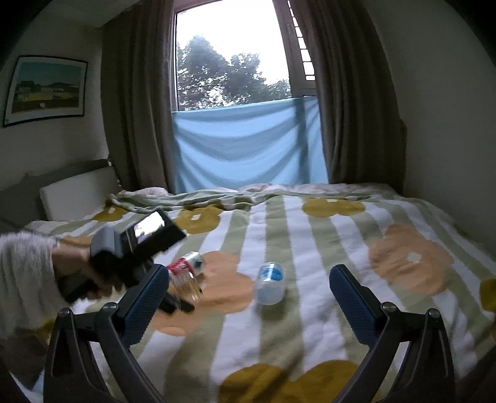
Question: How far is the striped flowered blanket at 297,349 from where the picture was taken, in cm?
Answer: I'd say 23.1cm.

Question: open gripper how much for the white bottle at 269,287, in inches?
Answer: Approximately 2.2in.

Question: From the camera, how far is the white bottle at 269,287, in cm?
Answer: 32.7cm.

